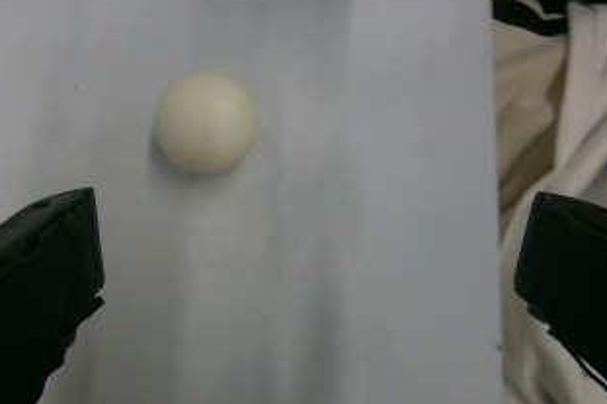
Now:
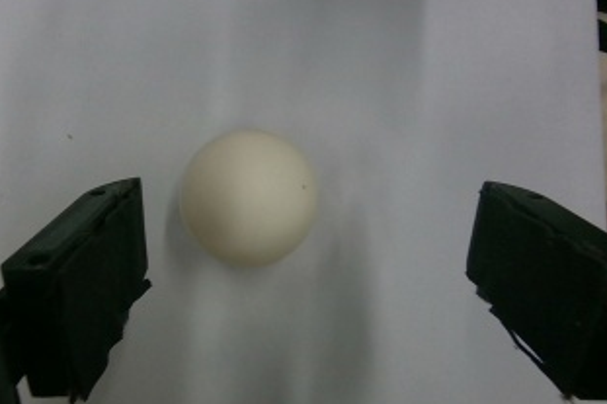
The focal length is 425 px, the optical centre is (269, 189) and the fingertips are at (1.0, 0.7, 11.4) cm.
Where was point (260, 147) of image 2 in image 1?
[212, 81]
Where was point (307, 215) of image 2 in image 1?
[247, 128]
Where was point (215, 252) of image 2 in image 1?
[183, 165]
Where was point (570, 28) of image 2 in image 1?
[468, 1]
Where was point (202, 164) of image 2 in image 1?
[169, 95]
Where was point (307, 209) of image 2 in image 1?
[247, 123]
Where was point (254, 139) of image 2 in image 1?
[208, 75]
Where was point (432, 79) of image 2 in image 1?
[357, 41]
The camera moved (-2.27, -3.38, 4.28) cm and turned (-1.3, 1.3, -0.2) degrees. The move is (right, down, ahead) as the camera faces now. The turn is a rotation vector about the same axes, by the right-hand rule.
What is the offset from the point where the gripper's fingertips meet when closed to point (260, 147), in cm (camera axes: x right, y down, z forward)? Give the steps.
Same point in image 1: (212, 81)
Lens distortion: small
With the camera's turn undone = (212, 81) rotated by (1.3, -1.3, 0.2) degrees = (202, 70)
Shift in y = 70 − 147 = -77 px
Pixels from centre = 70 − 189 = -119 px
Depth = (focal length × move down − pixels from centre × move ahead) / shift = (425 × (-3.38) − (-119) × 4.28) / (-77) = (-1436.5 − (-509.32)) / (-77) = -927.18 / (-77) = 12.0 cm
Right of the camera = (x − centre x) × depth / focal length = (260 − 269) × 12.0 / 425 = -0.3 cm
Down from the camera = (y − centre y) × depth / focal length = (147 − 189) × 12.0 / 425 = -1.2 cm
Offset = (right, down, depth) − fingertips = (-0.3, -1.2, 12.0) − (1.0, 0.7, 11.4) = (-1.3, -1.9, 0.6) cm
Would the fingertips close on that exact spot? maybe
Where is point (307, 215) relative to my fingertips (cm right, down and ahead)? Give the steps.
Same point in image 1: (247, 128)
Lens distortion: small
With the camera's turn undone = (247, 128) rotated by (1.3, -1.3, 0.2) degrees = (237, 118)
Shift in y = 118 − 215 = -97 px
Pixels from centre = 118 − 189 = -71 px
Depth = (focal length × move down − pixels from centre × move ahead) / shift = (425 × (-3.38) − (-71) × 4.28) / (-97) = (-1436.5 − (-303.88)) / (-97) = -1132.62 / (-97) = 11.7 cm
Right of the camera = (x − centre x) × depth / focal length = (307 − 269) × 11.7 / 425 = 1.0 cm
Down from the camera = (y − centre y) × depth / focal length = (215 − 189) × 11.7 / 425 = 0.7 cm
Offset = (right, down, depth) − fingertips = (1.0, 0.7, 11.7) − (1.0, 0.7, 11.4) = (0.0, 0.0, 0.3) cm
Would the fingertips close on that exact spot? yes
